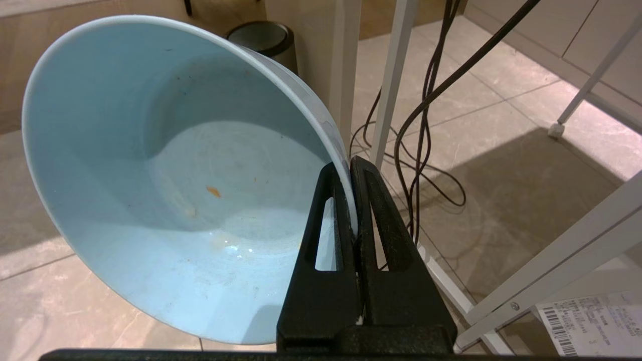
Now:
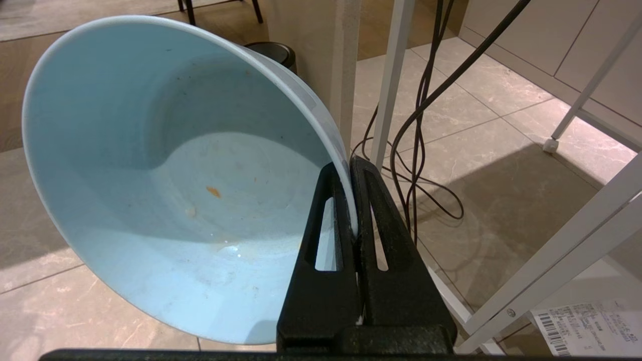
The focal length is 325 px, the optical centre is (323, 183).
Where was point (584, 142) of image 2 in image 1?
[591, 127]
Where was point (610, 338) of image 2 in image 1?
[615, 332]
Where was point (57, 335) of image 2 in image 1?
[57, 323]
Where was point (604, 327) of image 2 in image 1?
[609, 321]
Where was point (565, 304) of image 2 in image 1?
[570, 298]
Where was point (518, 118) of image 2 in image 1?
[523, 101]
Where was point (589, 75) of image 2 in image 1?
[599, 56]
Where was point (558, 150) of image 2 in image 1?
[564, 135]
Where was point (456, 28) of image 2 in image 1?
[462, 7]
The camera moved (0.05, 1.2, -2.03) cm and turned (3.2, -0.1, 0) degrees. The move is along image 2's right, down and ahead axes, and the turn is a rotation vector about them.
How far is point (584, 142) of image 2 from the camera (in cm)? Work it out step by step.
Match in image 1: (591, 127)
Lens distortion: small
Without the rotation = (591, 127) rotated by (-3.2, 0.1, 0) degrees = (590, 145)
Parallax in x = 590 − 584 = 6 px, too small to triangulate
Depth by eye ≈ 115.8 cm
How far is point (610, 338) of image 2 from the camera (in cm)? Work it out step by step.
Match in image 1: (615, 332)
Lens distortion: small
Without the rotation = (615, 332) rotated by (-3.2, 0.1, 0) degrees = (624, 355)
Parallax in y = 355 − 338 = 17 px
Pixels from centre = 355 − 183 = 172 px
Depth = (focal length × move down − pixels from centre × move ahead) ÷ parallax = (325 × 1.2 − 172 × (-2.03)) ÷ 17 = (390 − (-349.16)) ÷ 17 = 739.16 ÷ 17 = 43.5 cm
